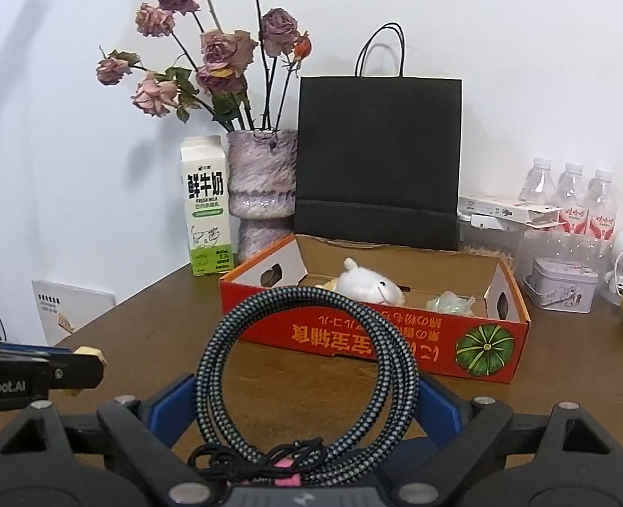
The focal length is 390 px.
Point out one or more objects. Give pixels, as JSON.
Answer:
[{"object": "coiled braided cable", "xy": [304, 375]}]

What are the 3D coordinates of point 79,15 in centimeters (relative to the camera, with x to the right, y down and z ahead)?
(-61.4, -66.0, 76.5)

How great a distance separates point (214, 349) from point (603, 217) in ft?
2.19

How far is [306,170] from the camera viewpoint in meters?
0.61

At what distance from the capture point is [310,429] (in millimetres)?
294

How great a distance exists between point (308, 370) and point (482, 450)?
327 mm

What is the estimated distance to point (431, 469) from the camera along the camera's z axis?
0.198 feet

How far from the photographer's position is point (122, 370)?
367 millimetres

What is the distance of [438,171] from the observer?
536mm

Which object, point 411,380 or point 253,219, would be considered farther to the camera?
point 253,219

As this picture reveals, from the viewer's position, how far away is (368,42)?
0.61 meters

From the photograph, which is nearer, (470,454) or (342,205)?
(470,454)

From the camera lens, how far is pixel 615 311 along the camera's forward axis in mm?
502

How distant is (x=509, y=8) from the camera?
521 mm

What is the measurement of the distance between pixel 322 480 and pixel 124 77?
3.099ft

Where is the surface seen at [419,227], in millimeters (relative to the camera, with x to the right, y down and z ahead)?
(162, -40, 568)

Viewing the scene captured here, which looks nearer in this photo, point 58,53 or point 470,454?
point 470,454

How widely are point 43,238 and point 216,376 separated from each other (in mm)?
1191
